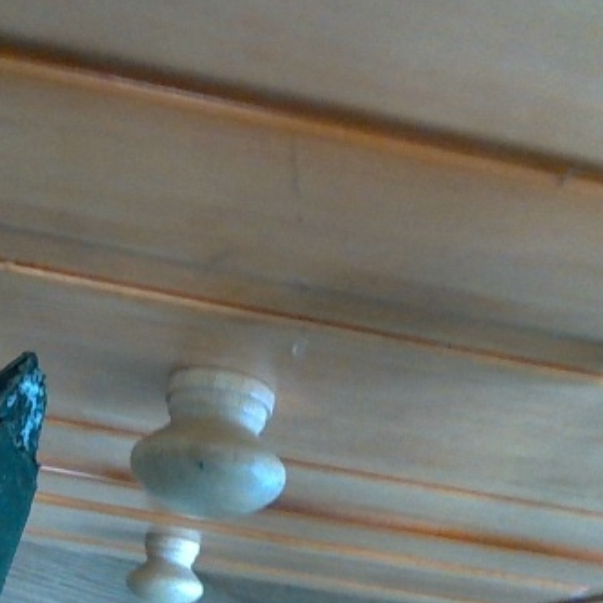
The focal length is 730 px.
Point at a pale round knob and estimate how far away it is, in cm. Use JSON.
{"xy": [207, 442], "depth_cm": 10.6}
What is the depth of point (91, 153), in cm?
6.8
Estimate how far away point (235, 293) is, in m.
0.091
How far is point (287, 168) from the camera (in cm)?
6.6
